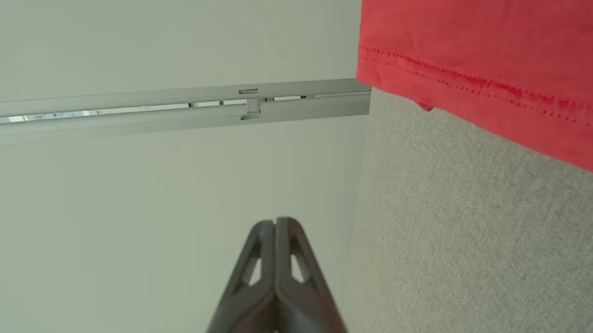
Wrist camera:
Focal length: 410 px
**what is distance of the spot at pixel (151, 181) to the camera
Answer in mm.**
approximately 735mm

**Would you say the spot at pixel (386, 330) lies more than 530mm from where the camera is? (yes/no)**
no

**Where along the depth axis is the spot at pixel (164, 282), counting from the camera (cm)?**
approximately 85.2cm

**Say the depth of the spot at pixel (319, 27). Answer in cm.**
approximately 69.9cm

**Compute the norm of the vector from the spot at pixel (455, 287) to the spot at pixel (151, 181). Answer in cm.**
approximately 59.8cm

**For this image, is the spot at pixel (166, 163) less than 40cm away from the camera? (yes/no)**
no

